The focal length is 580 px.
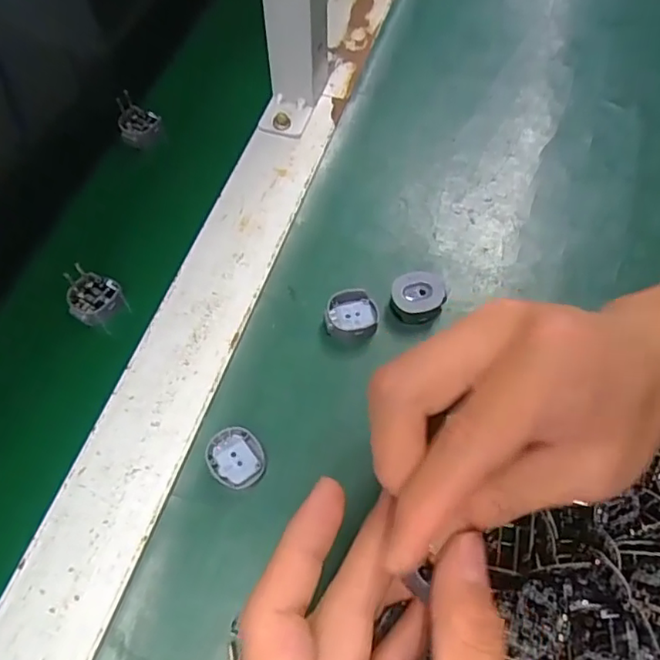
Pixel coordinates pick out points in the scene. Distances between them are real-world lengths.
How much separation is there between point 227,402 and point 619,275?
231 mm

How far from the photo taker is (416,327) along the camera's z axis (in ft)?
1.035

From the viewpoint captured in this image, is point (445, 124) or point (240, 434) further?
point (445, 124)

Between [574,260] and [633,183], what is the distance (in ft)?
0.248

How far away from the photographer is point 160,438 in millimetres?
285

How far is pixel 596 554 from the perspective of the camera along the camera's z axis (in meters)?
0.236

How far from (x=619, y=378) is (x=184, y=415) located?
7.86 inches

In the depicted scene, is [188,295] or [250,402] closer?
[250,402]

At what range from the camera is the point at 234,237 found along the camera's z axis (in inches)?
13.53

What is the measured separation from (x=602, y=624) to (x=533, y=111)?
1.029 feet

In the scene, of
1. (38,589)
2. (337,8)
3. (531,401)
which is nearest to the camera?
(531,401)

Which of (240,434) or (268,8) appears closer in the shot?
(240,434)

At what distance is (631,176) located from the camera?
1.200 ft

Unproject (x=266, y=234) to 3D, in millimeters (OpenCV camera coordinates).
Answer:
(-38, -57, 346)

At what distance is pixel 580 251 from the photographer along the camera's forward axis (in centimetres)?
33.5

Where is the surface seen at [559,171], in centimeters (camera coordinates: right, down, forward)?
(14.5, -10.0, 36.8)

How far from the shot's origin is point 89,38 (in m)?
0.878

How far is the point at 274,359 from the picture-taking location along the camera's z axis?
1.005ft

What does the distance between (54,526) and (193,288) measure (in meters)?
0.138

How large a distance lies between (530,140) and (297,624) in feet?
1.098

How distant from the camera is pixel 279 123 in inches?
15.09

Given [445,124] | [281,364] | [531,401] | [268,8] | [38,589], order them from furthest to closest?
[445,124], [268,8], [281,364], [38,589], [531,401]

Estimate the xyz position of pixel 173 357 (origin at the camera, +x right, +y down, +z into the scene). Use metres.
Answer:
(-0.082, 0.015, 0.306)
